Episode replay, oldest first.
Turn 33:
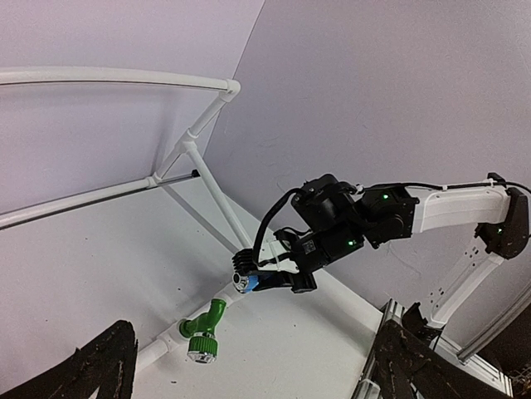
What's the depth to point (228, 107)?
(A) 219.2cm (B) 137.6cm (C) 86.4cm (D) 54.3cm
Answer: C
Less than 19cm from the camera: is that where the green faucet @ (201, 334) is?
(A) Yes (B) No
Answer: B
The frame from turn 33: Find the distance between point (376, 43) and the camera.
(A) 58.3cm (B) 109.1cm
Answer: A
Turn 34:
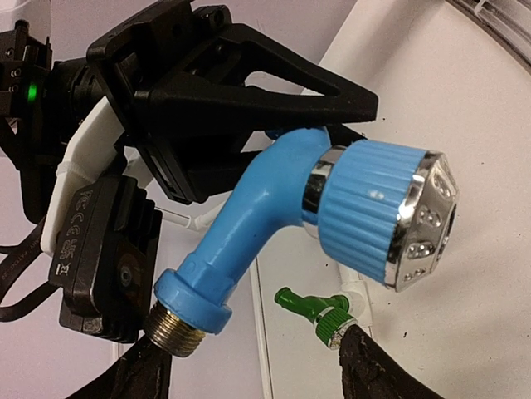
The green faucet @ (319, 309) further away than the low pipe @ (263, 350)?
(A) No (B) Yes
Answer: A
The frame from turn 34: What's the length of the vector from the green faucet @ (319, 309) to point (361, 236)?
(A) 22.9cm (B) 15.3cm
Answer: A
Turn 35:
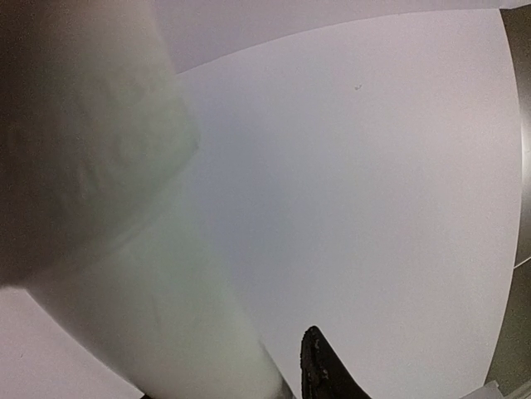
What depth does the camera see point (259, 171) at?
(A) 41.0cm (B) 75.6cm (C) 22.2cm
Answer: A
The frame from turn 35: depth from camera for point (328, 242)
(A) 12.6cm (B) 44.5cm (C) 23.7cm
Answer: B
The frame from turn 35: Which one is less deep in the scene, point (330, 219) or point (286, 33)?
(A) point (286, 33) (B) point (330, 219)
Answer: A
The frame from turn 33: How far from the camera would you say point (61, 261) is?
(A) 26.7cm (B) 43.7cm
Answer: B
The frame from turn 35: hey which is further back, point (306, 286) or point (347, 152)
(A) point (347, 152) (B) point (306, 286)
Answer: B
